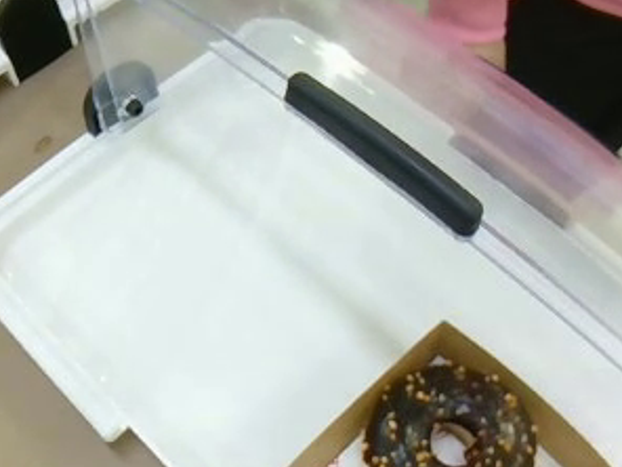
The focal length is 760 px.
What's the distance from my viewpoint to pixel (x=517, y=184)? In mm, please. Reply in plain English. The distance from the camera to pixel (x=517, y=184) is 296 mm.
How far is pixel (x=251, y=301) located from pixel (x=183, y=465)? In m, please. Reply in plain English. The real-world distance between pixel (x=251, y=301) and pixel (x=183, y=465) is approximately 0.111 m.
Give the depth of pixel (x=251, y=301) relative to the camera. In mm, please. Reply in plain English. The distance from the camera to pixel (x=251, y=301) is 462 mm.
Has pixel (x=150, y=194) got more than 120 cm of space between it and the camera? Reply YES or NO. NO
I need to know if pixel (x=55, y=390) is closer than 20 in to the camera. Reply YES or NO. YES
